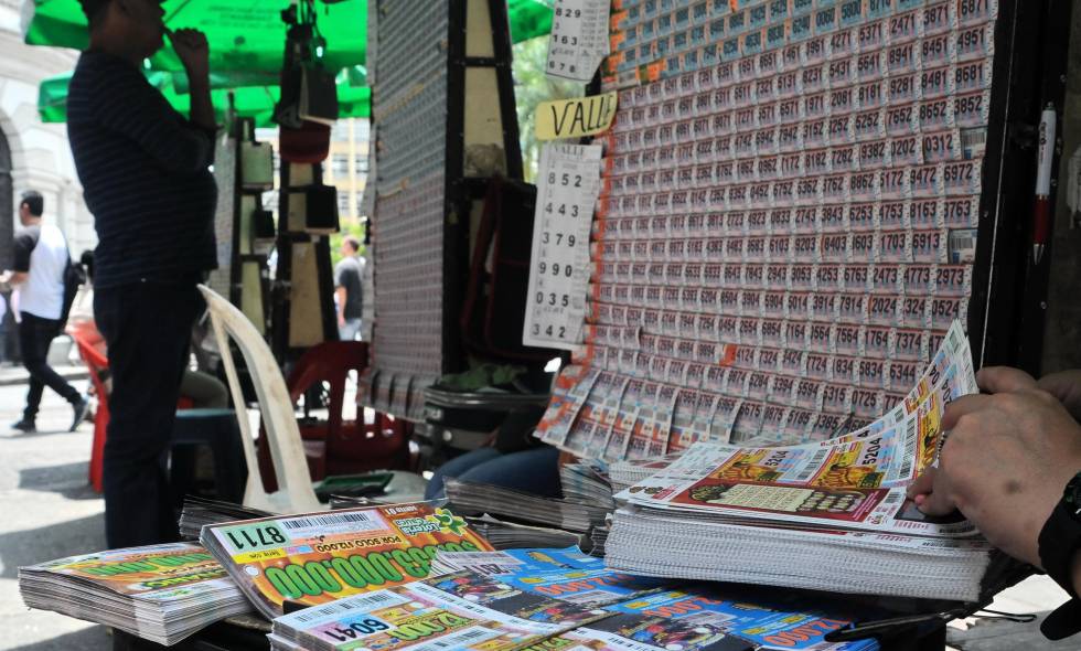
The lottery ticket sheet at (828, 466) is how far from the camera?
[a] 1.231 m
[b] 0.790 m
a
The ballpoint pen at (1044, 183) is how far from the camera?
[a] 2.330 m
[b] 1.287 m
b
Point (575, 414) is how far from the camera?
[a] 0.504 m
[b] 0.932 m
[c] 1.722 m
c
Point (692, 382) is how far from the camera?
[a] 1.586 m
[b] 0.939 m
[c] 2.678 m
a
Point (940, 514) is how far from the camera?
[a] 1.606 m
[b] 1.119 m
b
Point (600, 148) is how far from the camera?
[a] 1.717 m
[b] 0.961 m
a
